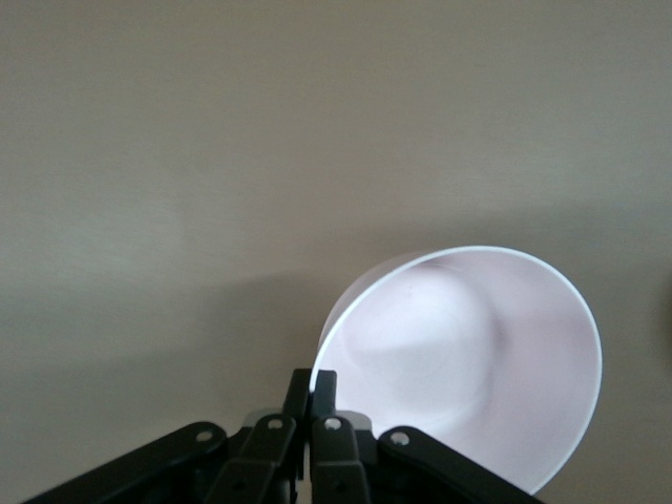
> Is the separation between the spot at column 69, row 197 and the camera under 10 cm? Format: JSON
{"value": false}
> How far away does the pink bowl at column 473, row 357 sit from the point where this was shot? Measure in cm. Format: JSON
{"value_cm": 19}
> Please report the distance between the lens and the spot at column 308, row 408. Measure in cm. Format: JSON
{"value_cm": 14}
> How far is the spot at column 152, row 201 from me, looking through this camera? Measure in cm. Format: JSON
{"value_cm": 29}
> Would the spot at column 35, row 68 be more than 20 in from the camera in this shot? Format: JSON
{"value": false}
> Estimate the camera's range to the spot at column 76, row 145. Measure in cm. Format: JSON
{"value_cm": 29}
